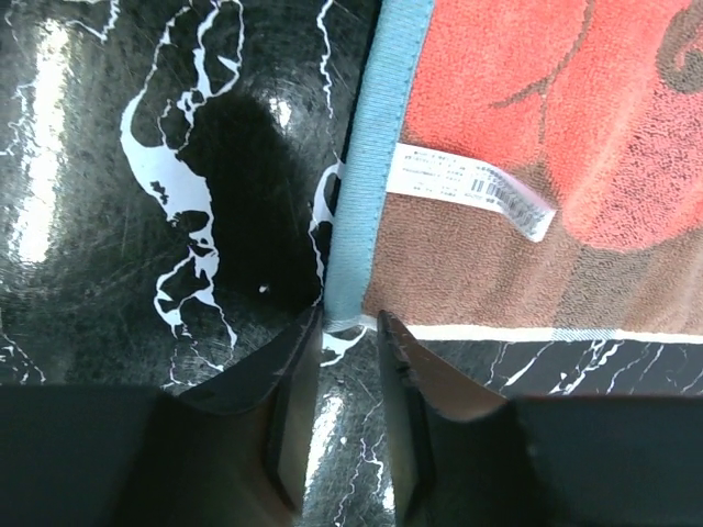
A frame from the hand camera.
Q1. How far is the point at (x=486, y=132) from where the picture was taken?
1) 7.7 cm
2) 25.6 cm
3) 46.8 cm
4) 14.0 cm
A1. 4)

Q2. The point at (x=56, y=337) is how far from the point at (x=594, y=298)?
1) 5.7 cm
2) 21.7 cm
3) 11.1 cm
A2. 2)

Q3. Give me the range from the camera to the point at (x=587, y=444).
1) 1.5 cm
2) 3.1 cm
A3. 2)

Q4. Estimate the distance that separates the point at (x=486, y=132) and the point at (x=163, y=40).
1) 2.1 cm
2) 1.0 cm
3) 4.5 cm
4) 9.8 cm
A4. 4)

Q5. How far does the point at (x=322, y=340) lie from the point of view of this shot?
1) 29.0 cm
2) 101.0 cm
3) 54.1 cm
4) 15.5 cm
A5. 4)

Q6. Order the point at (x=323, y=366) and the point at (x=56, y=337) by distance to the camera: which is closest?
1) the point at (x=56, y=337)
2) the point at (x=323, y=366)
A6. 1)

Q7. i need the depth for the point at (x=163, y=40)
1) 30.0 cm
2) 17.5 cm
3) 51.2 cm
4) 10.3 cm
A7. 4)

